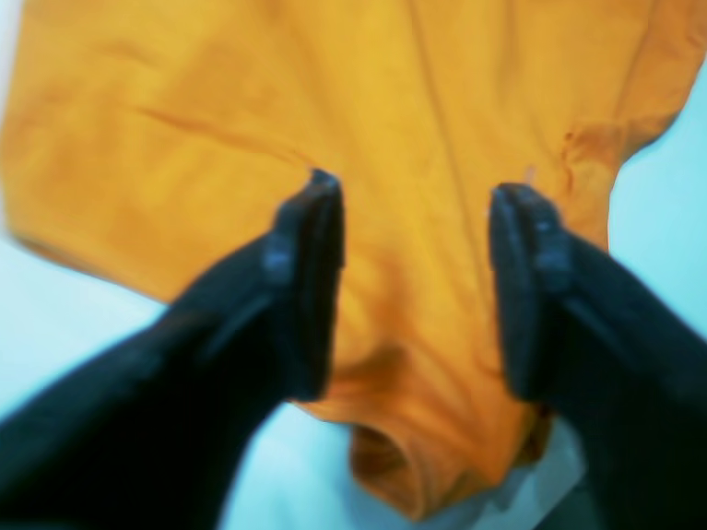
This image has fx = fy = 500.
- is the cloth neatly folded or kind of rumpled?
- kind of rumpled
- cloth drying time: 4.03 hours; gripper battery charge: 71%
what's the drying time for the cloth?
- 4.03 hours
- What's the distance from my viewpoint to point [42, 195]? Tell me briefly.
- Measured from the camera, point [42, 195] is 10.2 in away.
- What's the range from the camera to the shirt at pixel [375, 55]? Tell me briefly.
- Measured from the camera, the shirt at pixel [375, 55] is 10.1 in away.
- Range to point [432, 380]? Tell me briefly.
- The z-distance from the camera to point [432, 380] is 9.5 in.
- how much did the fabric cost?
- can't tell from the photo
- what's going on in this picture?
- two dark gripper fingers are over a piece of orange fabric lying on a pale, bluish-white surface.
